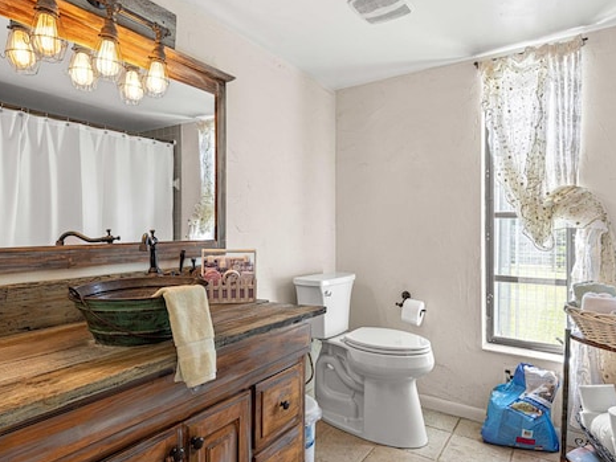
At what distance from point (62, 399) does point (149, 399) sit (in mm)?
247

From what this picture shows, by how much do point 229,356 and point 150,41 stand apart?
4.35 feet

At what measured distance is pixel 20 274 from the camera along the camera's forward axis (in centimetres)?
134

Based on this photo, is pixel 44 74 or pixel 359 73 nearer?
pixel 44 74

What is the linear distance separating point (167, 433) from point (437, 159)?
221cm

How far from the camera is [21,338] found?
1.24 meters

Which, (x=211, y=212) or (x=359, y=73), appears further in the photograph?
(x=359, y=73)

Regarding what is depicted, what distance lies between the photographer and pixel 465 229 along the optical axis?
2495mm

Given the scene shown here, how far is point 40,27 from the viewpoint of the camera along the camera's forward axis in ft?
4.14

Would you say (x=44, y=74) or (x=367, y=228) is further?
(x=367, y=228)

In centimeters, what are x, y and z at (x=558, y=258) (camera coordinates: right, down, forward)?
(149, 16, 227)

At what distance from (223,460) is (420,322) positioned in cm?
166

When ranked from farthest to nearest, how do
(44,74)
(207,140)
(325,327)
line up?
(325,327) → (207,140) → (44,74)

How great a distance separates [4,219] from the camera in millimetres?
1289

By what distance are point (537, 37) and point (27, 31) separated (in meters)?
2.44

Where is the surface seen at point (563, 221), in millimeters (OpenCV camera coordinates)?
(1416, -52, 2104)

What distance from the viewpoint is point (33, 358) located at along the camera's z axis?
105 cm

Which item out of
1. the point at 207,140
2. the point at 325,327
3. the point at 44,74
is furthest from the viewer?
the point at 325,327

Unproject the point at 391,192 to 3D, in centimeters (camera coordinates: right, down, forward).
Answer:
(60, -28, 278)

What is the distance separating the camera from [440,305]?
259 cm

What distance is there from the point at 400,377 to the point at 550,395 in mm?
845

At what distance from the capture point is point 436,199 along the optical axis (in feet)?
8.53

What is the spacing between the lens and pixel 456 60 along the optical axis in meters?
2.47
